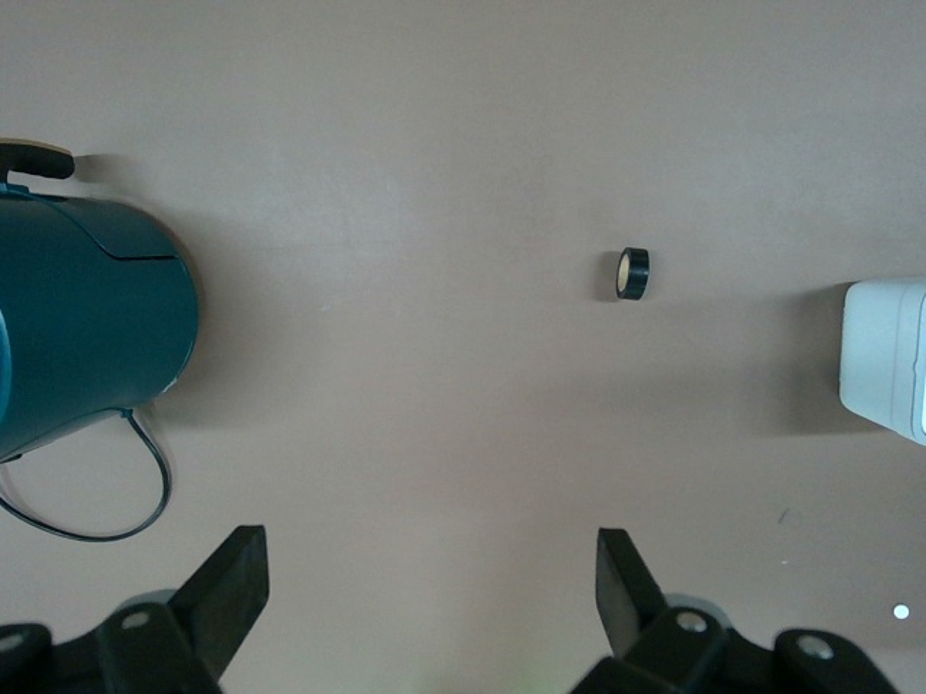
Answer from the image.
The big dark teal cylinder at <81, 326>, relative to the gripper: left side or right side? Use a full sentence. It may not be in the frame, in which case answer "absent".

The big dark teal cylinder at <81, 326> lies to the gripper's left.

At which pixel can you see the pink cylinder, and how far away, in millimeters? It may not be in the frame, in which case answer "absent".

absent

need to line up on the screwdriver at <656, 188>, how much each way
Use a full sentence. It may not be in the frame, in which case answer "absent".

absent

